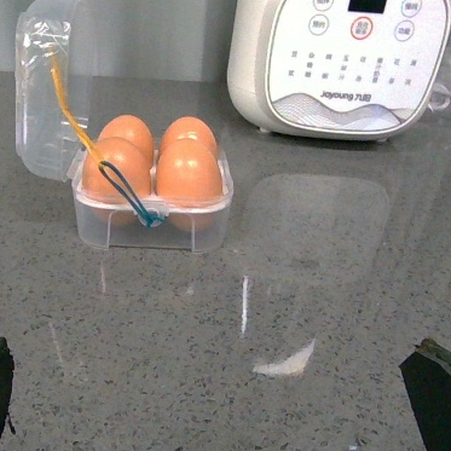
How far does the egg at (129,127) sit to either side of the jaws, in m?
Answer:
left: 0.03 meters
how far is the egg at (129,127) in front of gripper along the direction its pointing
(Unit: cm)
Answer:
24 centimeters
